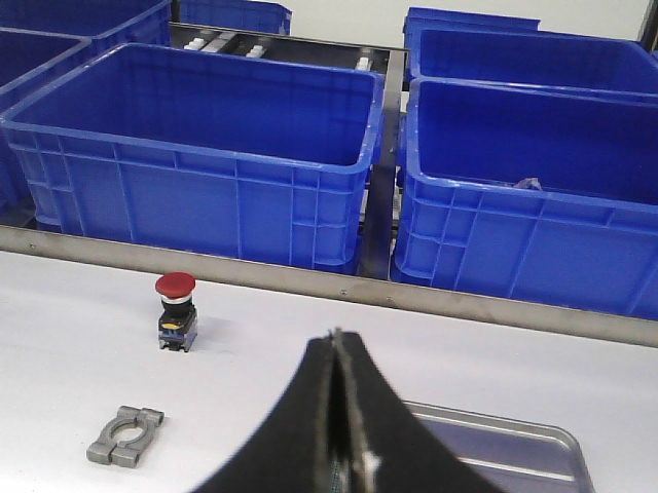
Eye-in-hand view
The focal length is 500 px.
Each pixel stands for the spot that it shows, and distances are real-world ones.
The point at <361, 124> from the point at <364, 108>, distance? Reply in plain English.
The 3D distance between the point at <361, 124> and the point at <364, 108> comes to 2.7 centimetres.

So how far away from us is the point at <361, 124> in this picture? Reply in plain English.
From the lens, the point at <361, 124> is about 81.2 centimetres away.

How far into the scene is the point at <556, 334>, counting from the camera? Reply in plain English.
From the viewpoint of this photo, the point at <556, 334> is 59.8 centimetres away.

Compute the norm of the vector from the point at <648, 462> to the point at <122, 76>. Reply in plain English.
From the point at <648, 462> to the point at <122, 76> it is 83.2 centimetres.

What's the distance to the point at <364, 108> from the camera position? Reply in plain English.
The distance between the lens and the point at <364, 108> is 79.8 centimetres.

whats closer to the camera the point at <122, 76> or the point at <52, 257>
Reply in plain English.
Looking at the point at <122, 76> and the point at <52, 257>, the camera sits closer to the point at <52, 257>.

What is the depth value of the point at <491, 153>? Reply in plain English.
In this image, the depth of the point at <491, 153> is roughly 80.8 centimetres.

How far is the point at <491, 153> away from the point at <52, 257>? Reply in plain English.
Between the point at <491, 153> and the point at <52, 257>, the distance is 65.4 centimetres.

